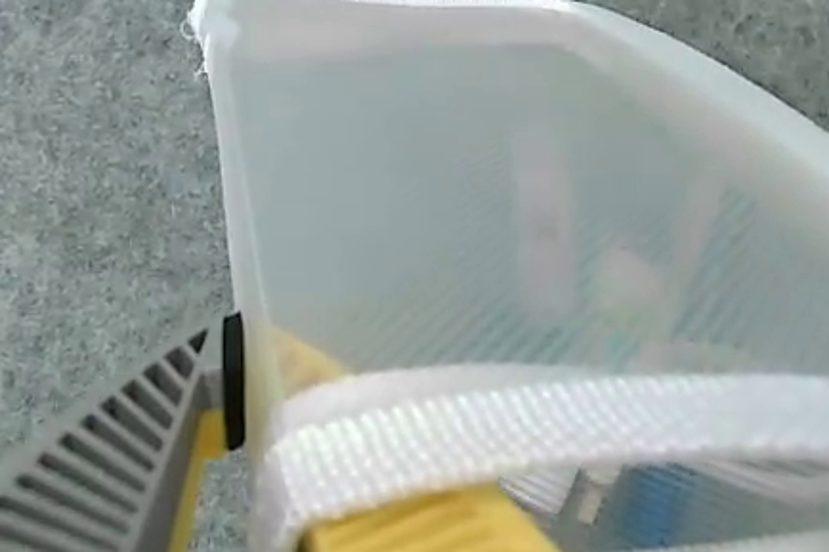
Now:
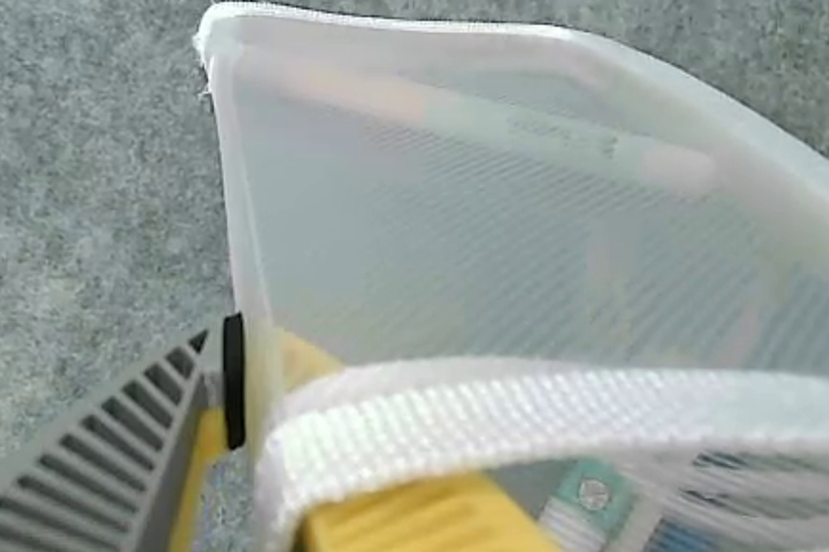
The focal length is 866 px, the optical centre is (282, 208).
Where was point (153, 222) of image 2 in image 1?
[75, 218]
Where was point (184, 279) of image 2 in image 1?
[117, 270]
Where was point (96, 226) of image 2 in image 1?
[19, 232]
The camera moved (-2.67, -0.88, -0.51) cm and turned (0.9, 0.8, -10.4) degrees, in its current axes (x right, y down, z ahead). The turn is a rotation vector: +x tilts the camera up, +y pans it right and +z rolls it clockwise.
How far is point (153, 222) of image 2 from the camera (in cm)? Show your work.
Same point in image 1: (75, 218)
Lens distortion: small
Without the rotation = (75, 218) rotated by (-0.9, -0.8, 10.4) degrees = (63, 193)
Shift in x = 63 - 153 = -90 px
Pixels from centre = 63 - 282 = -219 px
Depth = (focal length * move right - pixels from centre * move ahead) / shift = (866 * (-2.67) - (-219) * (-0.51)) / (-90) = (-2312.22 - 111.69) / (-90) = -2423.91 / (-90) = 26.9 cm
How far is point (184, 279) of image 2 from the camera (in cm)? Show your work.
Same point in image 1: (117, 270)
Lens distortion: small
Without the rotation = (117, 270) rotated by (-0.9, -0.8, 10.4) degrees = (95, 252)
Shift in x = 95 - 184 = -89 px
Pixels from centre = 95 - 282 = -187 px
Depth = (focal length * move right - pixels from centre * move ahead) / shift = (866 * (-2.67) - (-187) * (-0.51)) / (-89) = (-2312.22 - 95.37) / (-89) = -2407.59 / (-89) = 27.1 cm
